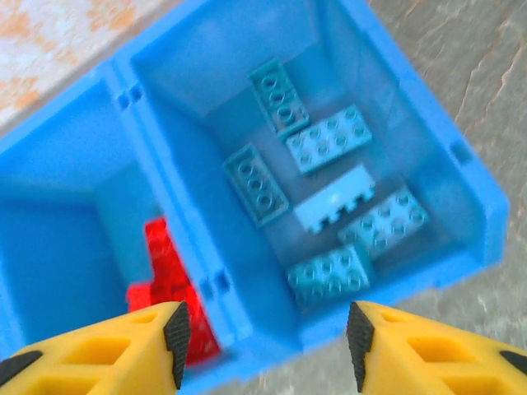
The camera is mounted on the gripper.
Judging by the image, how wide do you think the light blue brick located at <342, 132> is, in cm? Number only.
3.3
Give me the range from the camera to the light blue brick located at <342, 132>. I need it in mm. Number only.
262
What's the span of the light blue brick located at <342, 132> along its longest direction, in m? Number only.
0.063
